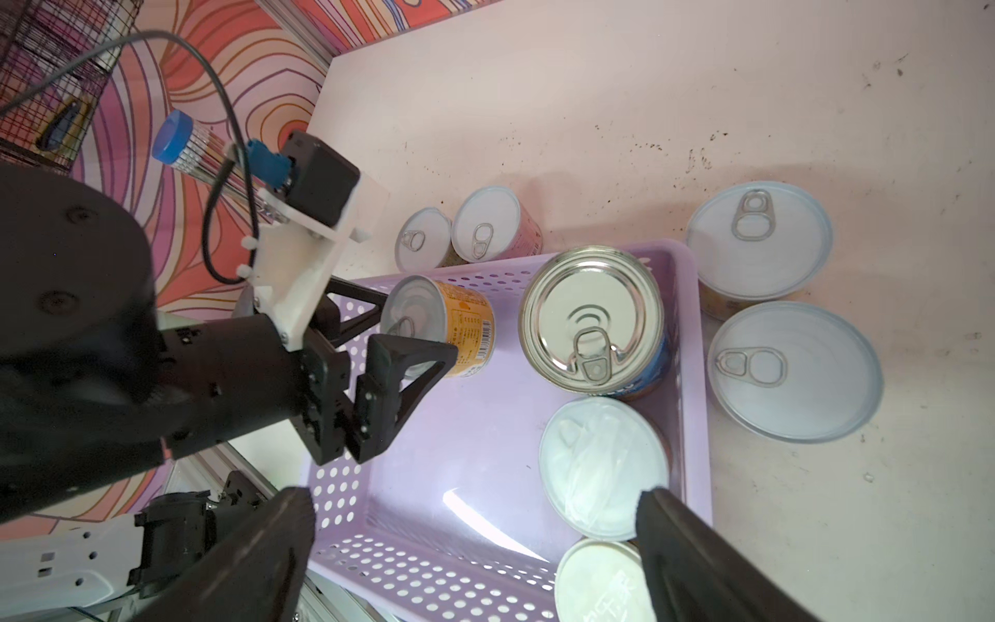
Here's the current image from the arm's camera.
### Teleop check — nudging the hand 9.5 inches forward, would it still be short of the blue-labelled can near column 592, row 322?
No

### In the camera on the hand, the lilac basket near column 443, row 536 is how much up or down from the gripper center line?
Go 9.9 inches down.

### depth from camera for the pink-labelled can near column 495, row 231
I'd say 13.0 inches.

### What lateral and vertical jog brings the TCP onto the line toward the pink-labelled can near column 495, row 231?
The move is 0.4 inches right and 0.1 inches up.

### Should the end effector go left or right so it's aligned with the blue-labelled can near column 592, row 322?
I'm going with right.

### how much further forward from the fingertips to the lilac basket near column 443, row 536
5.9 inches from the fingertips.

